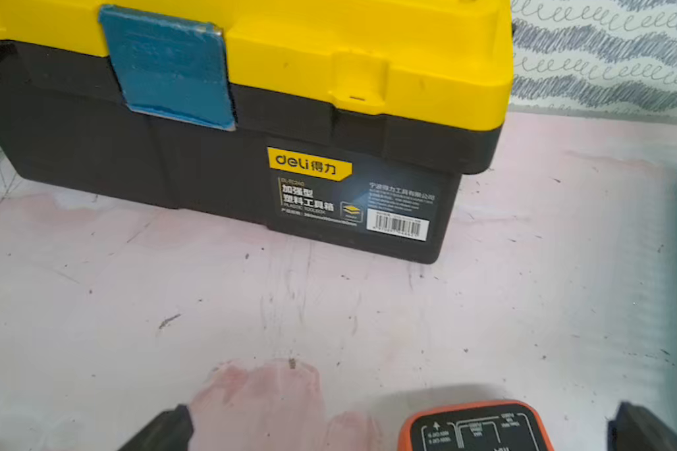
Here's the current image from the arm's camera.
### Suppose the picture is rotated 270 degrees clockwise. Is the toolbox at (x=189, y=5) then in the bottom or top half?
Bottom.

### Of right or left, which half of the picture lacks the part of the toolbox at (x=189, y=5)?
Right.

